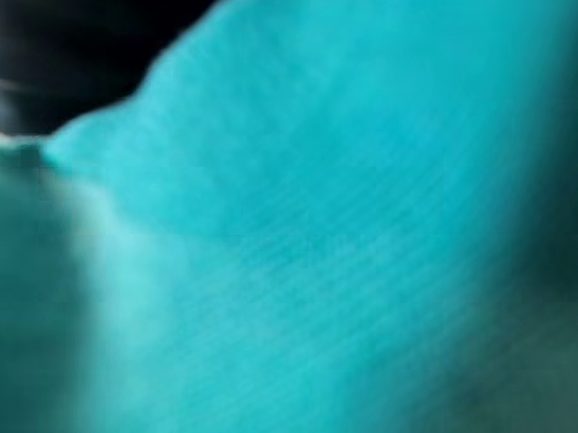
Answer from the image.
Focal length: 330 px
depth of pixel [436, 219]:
8.6 centimeters
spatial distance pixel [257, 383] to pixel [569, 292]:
7.6 centimeters
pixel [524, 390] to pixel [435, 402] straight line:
1.8 centimeters
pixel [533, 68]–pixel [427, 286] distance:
6.3 centimeters
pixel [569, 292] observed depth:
7.4 centimeters
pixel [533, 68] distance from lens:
8.8 centimeters
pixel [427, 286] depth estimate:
8.2 centimeters
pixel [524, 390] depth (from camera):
6.9 centimeters
